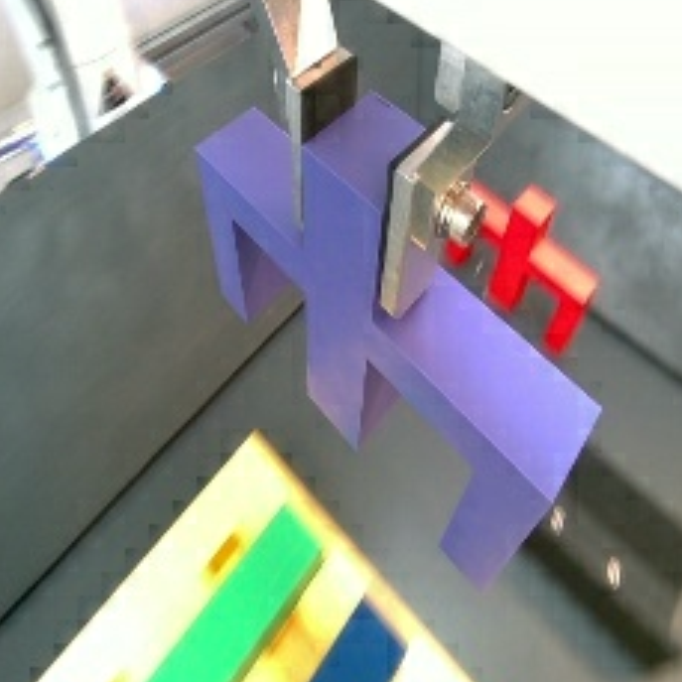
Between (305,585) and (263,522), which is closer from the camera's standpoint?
(305,585)

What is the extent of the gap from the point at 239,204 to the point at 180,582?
234 mm

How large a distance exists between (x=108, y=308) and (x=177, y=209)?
9.2 cm

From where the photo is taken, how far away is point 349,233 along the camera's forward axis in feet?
0.46

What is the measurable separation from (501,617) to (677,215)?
14.35 inches

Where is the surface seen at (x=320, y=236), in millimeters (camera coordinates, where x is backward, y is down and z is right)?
(-152, -25, -7)

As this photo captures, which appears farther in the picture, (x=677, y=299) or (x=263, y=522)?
(x=677, y=299)

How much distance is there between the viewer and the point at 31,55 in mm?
468

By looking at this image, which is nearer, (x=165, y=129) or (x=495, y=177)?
(x=165, y=129)

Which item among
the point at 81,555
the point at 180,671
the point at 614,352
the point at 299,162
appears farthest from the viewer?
the point at 614,352

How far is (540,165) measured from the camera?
1.778 feet

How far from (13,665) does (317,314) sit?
13.88 inches

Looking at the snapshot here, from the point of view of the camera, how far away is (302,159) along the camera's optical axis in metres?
0.14

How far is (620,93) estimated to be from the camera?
6.5cm

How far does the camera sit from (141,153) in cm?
41.0

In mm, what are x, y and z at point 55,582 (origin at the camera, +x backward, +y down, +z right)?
(-377, 149, -236)

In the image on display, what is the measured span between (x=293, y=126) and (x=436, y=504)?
0.34 metres

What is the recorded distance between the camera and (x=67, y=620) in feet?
1.19

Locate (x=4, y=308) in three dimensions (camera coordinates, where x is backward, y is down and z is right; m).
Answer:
(-0.353, -0.019, -0.262)

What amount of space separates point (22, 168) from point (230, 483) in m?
0.45

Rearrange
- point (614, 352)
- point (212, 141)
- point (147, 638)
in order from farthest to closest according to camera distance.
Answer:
point (614, 352) > point (147, 638) > point (212, 141)

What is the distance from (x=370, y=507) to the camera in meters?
0.41

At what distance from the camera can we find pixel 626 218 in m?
0.51
